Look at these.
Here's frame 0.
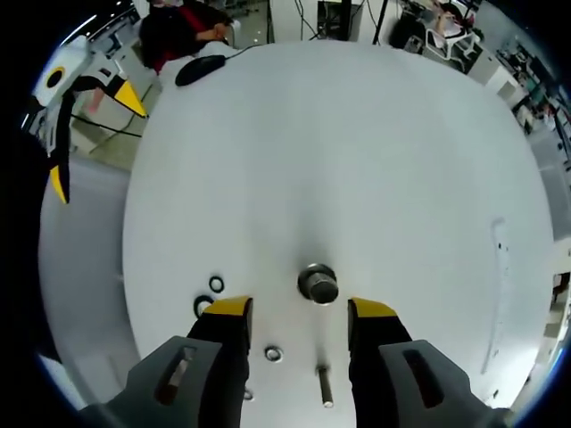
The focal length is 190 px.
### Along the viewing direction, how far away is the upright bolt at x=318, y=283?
about 11.1 cm

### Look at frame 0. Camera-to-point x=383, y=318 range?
about 7.4 cm

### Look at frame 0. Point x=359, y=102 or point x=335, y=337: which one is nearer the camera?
point x=335, y=337

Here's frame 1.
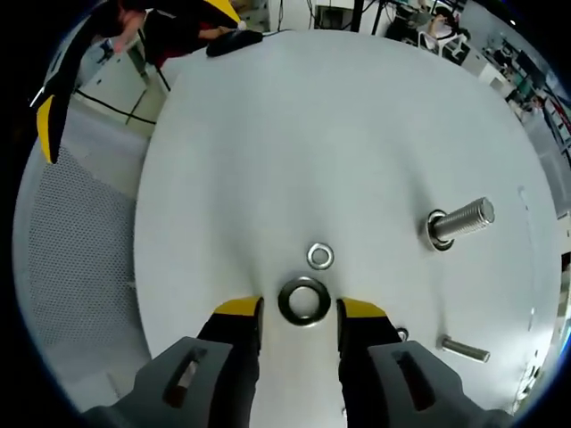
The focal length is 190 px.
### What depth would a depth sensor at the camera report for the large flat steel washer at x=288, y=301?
about 12.2 cm

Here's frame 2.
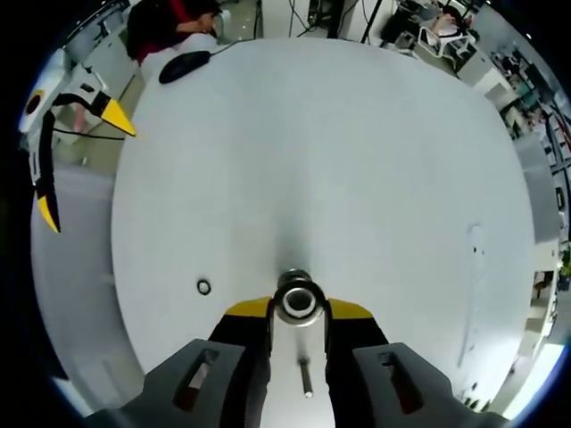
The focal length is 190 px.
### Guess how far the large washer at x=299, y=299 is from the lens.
about 12.4 cm

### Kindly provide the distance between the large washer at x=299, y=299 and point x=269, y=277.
about 7.5 cm

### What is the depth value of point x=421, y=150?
about 22.8 cm

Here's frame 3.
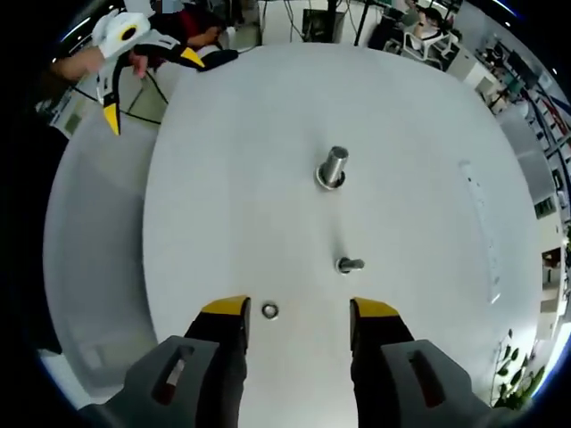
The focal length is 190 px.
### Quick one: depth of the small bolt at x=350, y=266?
about 18.1 cm

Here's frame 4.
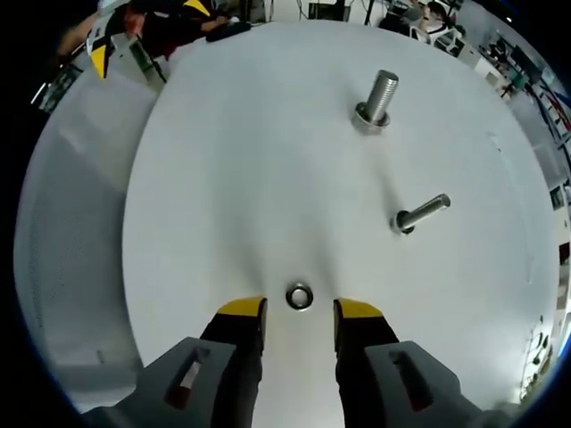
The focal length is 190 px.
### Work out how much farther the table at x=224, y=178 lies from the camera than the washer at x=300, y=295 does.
about 2.7 cm

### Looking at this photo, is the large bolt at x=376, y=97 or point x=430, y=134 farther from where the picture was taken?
point x=430, y=134

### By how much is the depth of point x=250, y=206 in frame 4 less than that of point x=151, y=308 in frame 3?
4.2 cm

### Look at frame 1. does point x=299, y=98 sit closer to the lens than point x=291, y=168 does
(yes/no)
no

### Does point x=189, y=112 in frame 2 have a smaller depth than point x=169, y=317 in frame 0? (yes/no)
no

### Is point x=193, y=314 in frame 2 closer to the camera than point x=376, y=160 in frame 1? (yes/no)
no

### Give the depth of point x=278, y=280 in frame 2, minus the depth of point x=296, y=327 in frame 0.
2.6 cm

